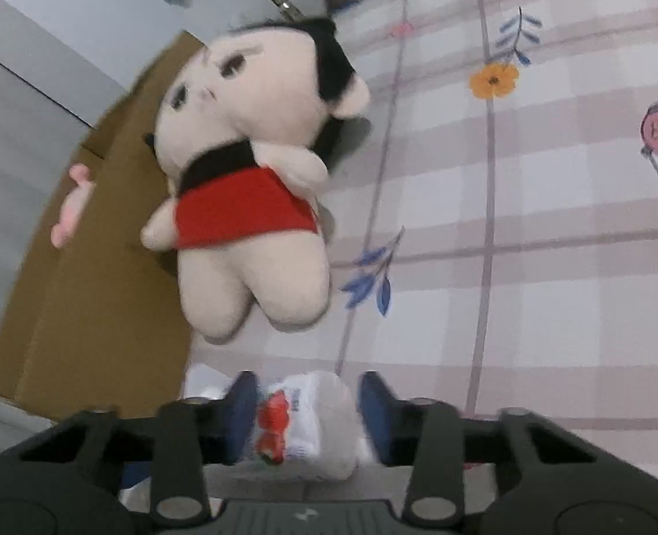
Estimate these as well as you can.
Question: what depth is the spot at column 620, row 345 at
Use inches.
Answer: 5.6 in

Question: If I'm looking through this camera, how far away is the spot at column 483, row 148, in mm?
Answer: 230 mm

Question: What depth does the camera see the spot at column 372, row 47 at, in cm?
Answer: 35.1 cm

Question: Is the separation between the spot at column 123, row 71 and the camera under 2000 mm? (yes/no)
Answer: yes

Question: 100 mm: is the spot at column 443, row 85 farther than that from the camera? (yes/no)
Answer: yes

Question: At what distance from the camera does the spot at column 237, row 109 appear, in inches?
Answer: 9.4 in

